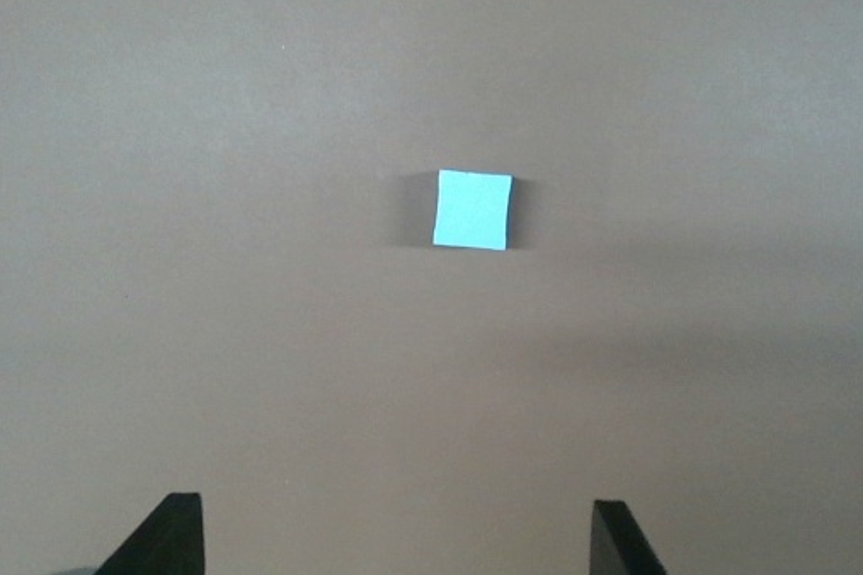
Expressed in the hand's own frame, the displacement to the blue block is 0.038 metres to the right, 0.101 metres up and 0.383 metres forward.
